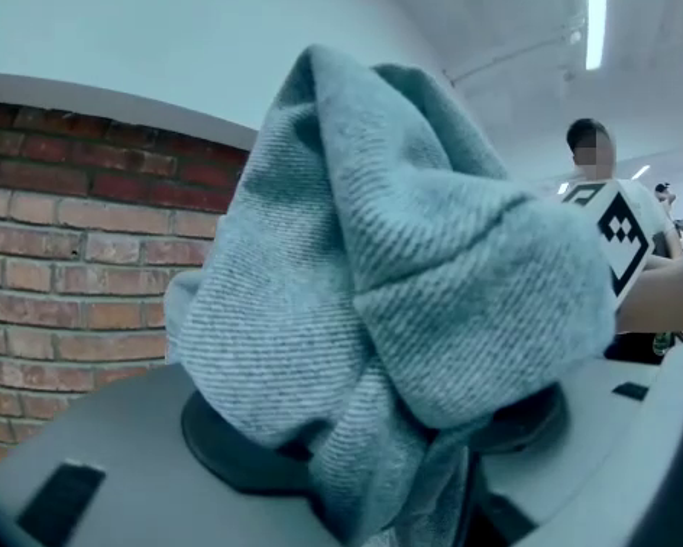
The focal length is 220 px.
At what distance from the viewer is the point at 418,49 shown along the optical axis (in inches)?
36.37

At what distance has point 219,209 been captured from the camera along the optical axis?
0.44 metres

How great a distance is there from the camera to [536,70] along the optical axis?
119.4cm

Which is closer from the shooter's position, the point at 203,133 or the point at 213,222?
the point at 203,133

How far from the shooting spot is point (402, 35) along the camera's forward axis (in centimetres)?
79.1

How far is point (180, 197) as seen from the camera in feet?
1.26

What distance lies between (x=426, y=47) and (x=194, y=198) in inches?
77.15

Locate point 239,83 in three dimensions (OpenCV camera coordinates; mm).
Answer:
(-215, -354, 311)

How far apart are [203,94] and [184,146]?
14.2cm

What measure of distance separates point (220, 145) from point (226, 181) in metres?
0.09

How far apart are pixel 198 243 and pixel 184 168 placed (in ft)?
0.53

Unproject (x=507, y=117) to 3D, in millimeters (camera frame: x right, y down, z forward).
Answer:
(2399, -2214, 2094)

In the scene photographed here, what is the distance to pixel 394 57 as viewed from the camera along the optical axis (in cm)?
69.7

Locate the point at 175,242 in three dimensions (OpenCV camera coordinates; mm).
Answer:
(-329, -49, 386)

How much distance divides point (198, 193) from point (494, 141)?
3820 mm

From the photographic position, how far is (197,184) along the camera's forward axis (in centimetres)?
40.4

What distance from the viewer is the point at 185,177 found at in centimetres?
38.6

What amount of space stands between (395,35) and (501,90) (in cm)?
212.1

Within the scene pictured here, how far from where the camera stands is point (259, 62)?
0.33 meters
